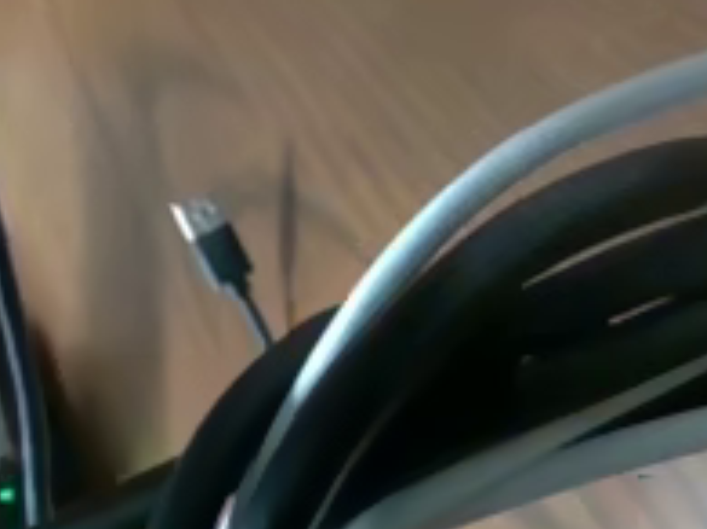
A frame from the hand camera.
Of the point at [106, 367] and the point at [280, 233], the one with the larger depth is the point at [106, 367].
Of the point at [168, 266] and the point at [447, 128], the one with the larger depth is the point at [168, 266].
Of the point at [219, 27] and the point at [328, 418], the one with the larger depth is the point at [219, 27].
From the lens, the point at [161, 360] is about 44.7 centimetres away.
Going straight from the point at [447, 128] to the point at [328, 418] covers 23.3 centimetres.
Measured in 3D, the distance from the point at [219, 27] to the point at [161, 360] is 12.7 centimetres.
